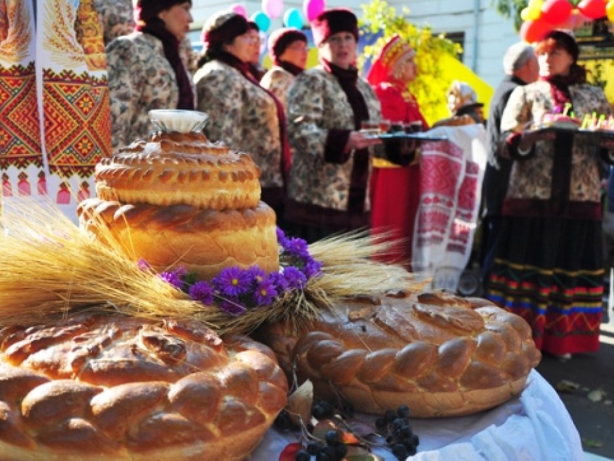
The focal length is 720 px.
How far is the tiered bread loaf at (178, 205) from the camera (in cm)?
130.3
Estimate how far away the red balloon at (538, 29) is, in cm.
479.3
